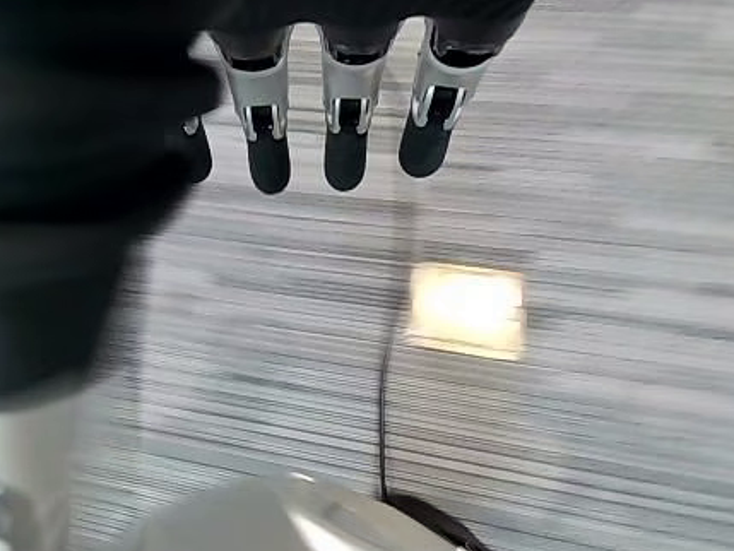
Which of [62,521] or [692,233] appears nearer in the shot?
[62,521]

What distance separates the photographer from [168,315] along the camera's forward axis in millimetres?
593

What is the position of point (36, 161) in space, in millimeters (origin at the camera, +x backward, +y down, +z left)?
(-44, -10, 28)

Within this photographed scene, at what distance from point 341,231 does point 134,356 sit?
0.28m

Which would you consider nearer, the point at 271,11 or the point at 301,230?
the point at 271,11

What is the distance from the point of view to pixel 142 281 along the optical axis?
1.999 feet

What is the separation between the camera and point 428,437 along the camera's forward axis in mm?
577

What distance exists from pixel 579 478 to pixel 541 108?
0.42 meters

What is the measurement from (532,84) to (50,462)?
2.298 feet

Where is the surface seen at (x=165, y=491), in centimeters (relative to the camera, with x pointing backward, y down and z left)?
(-54.1, 22.9, 21.3)

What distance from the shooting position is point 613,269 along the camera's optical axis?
62.5 cm

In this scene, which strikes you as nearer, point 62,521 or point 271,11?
point 271,11

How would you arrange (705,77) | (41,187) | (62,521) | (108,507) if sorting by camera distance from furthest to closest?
(705,77) → (108,507) → (62,521) → (41,187)

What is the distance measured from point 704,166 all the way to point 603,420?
0.31m

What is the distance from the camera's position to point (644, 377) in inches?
23.41

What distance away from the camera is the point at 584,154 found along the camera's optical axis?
0.66 metres

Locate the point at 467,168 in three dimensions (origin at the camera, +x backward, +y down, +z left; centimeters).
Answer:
(-65.7, -12.4, -11.5)

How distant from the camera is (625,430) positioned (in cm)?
58.1

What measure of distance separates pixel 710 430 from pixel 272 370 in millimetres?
445

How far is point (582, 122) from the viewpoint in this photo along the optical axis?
0.67 meters

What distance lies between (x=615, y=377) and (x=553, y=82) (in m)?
0.35

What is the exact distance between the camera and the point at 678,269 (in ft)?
2.05

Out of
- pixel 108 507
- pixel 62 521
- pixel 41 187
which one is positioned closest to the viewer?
pixel 41 187
